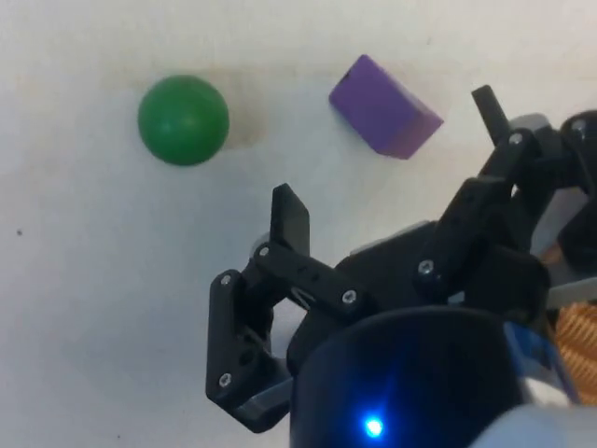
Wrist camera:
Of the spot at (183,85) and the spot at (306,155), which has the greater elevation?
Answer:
spot at (183,85)
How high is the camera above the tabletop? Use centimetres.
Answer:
28.8
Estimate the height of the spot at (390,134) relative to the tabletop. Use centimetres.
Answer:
3.1
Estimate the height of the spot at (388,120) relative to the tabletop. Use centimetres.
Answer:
2.7
